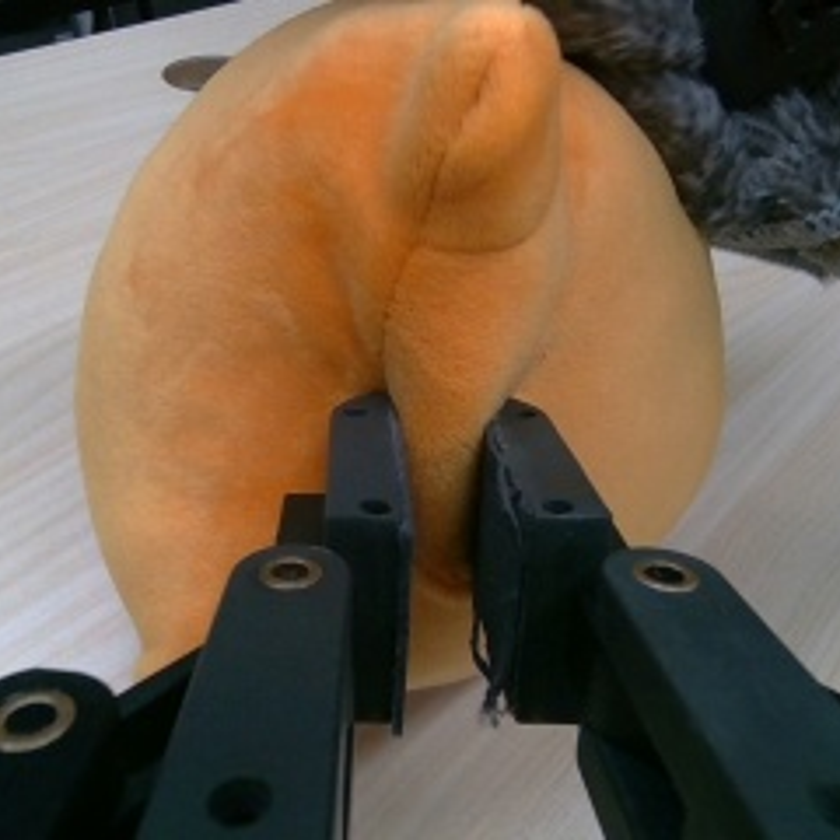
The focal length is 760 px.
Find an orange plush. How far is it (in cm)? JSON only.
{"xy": [407, 232], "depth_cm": 9.6}
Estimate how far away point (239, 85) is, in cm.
9.8
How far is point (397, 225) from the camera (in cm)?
10.1
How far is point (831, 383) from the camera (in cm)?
25.0
